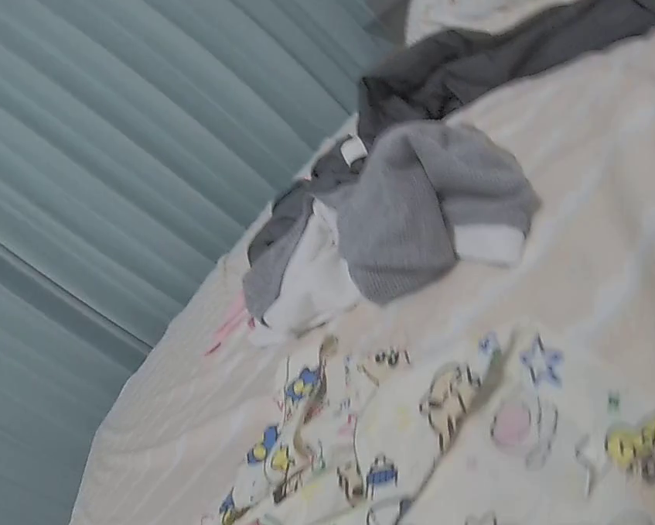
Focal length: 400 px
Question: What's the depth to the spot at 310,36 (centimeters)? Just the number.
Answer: 153.1

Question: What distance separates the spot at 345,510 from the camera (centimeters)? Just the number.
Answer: 19.7

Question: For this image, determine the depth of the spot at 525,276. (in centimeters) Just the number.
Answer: 24.9

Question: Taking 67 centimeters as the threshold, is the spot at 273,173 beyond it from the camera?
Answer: Yes.

